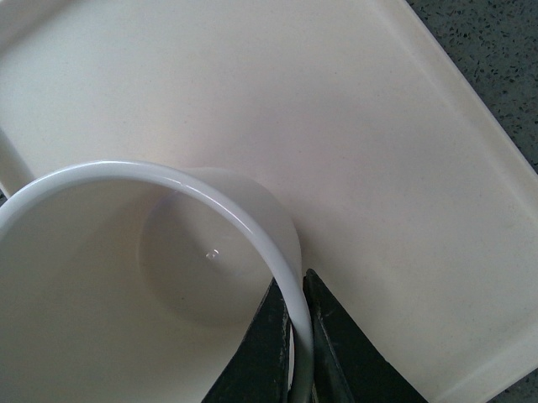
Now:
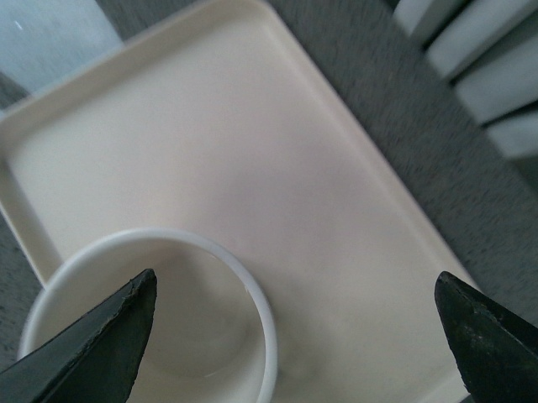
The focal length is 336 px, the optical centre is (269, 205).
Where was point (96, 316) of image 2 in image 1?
on the gripper
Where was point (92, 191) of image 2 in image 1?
[71, 108]
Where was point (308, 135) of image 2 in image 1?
[359, 13]
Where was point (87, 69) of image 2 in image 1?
out of view
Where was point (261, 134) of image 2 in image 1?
[292, 16]
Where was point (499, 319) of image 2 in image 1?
on the gripper
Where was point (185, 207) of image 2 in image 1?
[192, 124]
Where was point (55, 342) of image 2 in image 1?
on the gripper
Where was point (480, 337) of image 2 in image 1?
on the gripper
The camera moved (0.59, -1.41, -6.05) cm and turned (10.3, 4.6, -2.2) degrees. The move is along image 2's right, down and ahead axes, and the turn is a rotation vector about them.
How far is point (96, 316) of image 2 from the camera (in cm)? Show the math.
Same point in image 1: it moves with the camera, so can't triangulate
Depth by eye ~ 7.7 cm
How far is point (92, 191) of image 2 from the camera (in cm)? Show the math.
Same point in image 1: (71, 108)
Lens distortion: small
Corrected for the turn = (71, 108) rotated by (-10.3, -4.6, 2.2) degrees = (44, 160)
Disparity in x = 44 - 92 = -48 px
Pixels from centre = 44 - 269 = -225 px
Depth = (focal length * move right - pixels from centre * move ahead) / disparity = (336 * 0.59 - (-225) * (-6.05)) / (-48) = (198.24 - 1361.25) / (-48) = -1163.01 / (-48) = 24.2 cm
